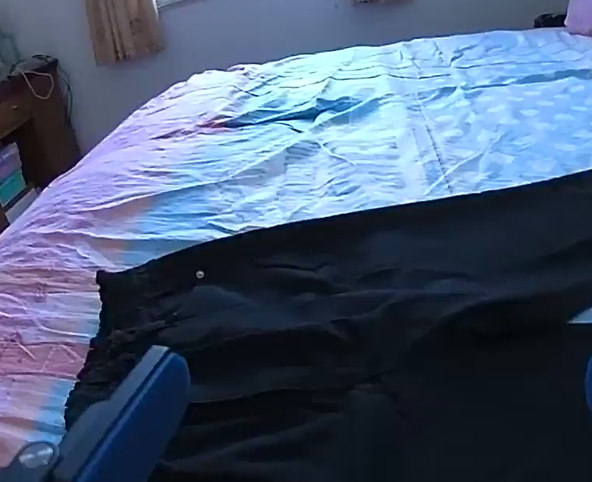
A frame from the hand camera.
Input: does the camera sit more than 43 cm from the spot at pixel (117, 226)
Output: yes
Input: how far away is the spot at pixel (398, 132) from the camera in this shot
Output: 69.9 cm
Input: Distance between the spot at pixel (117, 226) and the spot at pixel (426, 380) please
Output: 42.8 cm
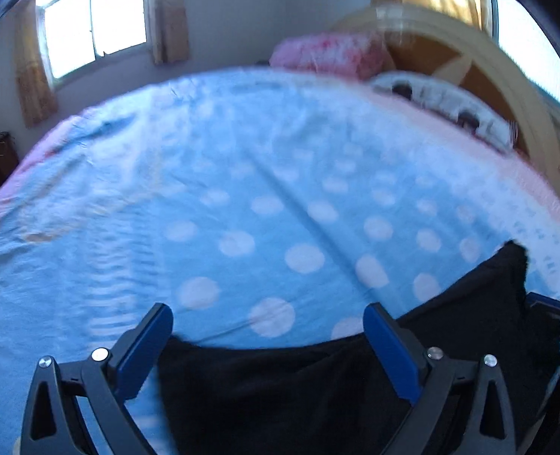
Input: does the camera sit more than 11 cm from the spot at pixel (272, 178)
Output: yes
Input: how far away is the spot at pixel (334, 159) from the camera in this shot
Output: 30.7 cm
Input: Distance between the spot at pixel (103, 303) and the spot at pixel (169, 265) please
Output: 7.3 cm
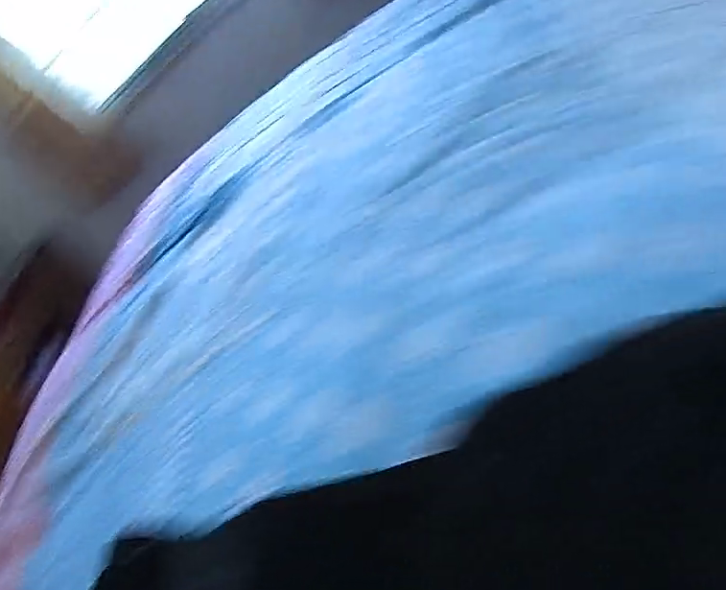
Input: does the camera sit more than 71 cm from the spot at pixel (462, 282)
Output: no
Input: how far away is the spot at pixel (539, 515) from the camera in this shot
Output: 18.1 cm
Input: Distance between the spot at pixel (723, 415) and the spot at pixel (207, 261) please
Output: 65.2 cm
